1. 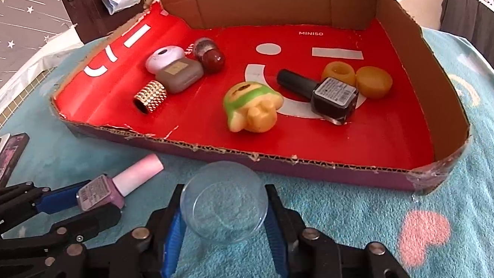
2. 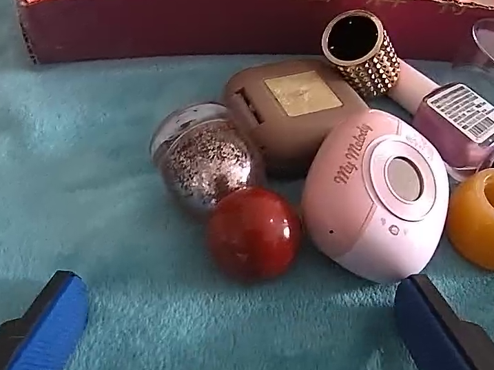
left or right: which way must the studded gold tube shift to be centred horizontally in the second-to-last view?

Right

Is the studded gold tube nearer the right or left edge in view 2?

Right

